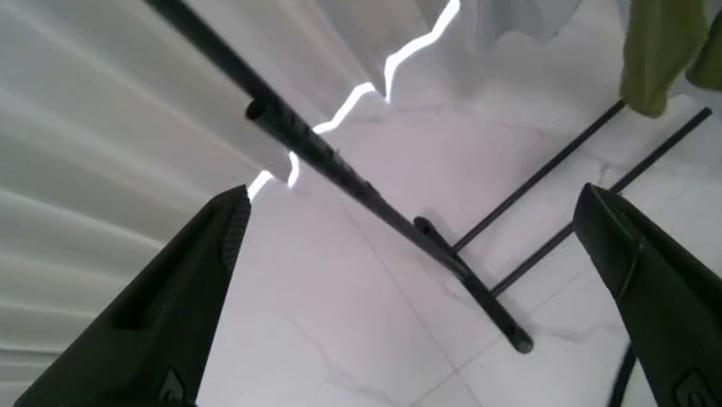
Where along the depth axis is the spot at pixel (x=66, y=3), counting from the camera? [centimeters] Around 81 cm.
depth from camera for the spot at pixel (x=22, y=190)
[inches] Around 39 in.
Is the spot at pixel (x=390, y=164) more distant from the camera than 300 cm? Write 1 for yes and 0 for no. 0
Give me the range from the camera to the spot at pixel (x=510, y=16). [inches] Around 30 in.
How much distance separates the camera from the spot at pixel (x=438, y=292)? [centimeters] Around 102 cm.
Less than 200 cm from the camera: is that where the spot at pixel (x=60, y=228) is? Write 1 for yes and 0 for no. 1
